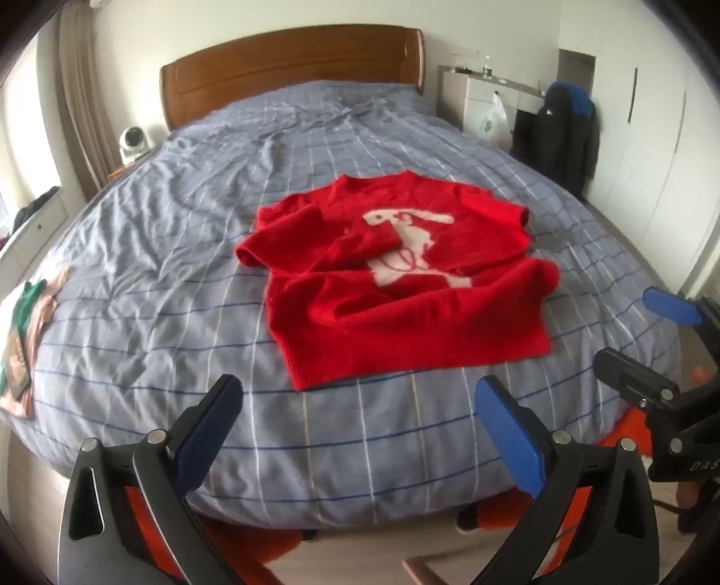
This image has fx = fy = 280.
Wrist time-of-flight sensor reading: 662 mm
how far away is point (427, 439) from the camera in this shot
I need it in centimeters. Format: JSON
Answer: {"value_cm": 21.6}
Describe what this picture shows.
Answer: A sweater lies on a checked bed cover in a bedroom, with dark gripper jaws with blue pads in the foreground.
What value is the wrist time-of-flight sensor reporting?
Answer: The wrist time-of-flight sensor is reporting 662 mm.
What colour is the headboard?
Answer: The headboard is brown.
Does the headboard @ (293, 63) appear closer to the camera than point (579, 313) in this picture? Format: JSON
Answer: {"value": false}
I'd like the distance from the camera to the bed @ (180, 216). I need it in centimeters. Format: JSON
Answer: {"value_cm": 46.0}
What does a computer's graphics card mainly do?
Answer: It mainly produces the images that are shown on the screen.
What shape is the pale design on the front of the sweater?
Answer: It is shaped like an animal with long ears, much like a rabbit.
